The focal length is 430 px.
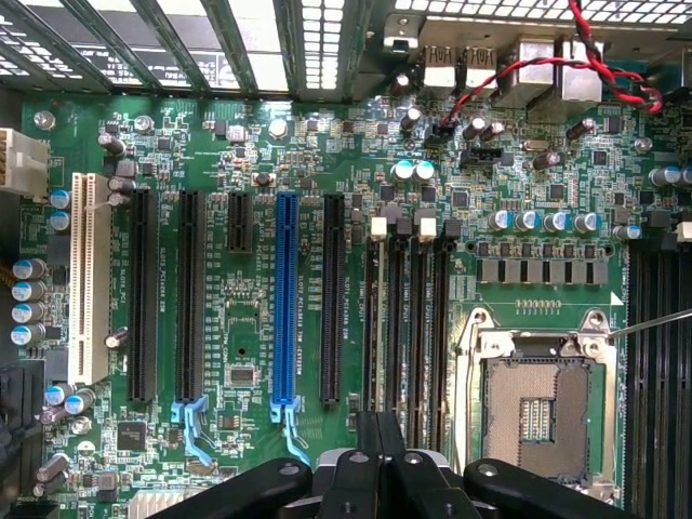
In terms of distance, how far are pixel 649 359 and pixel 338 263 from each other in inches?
6.13

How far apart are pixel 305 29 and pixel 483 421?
17.7 cm

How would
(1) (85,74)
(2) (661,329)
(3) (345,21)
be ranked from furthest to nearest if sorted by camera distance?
(2) (661,329) → (1) (85,74) → (3) (345,21)

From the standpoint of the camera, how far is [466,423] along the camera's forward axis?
0.20m

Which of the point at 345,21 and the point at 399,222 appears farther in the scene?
the point at 399,222

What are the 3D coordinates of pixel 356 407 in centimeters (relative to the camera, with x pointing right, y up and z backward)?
(0.5, -6.5, -19.4)

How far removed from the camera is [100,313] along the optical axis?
0.18m

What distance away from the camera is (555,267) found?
194mm

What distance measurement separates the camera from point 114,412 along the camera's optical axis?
7.37 inches

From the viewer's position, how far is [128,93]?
0.616 feet

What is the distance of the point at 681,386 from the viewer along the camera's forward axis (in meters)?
0.20

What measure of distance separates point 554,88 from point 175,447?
22.4 cm

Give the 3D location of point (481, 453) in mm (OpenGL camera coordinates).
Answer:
(63, -88, -196)

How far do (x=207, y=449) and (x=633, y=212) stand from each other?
228 millimetres

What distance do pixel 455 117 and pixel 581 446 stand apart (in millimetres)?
165

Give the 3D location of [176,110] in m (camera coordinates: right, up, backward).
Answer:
(-0.075, 0.069, -0.189)

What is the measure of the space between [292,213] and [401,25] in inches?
3.40

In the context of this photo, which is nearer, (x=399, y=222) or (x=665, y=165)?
(x=399, y=222)

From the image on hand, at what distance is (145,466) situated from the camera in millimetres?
188

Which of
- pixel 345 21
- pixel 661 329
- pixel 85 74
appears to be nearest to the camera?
pixel 345 21

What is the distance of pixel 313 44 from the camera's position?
143mm

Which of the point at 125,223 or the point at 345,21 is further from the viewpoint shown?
the point at 125,223

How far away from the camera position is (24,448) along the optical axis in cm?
17.8
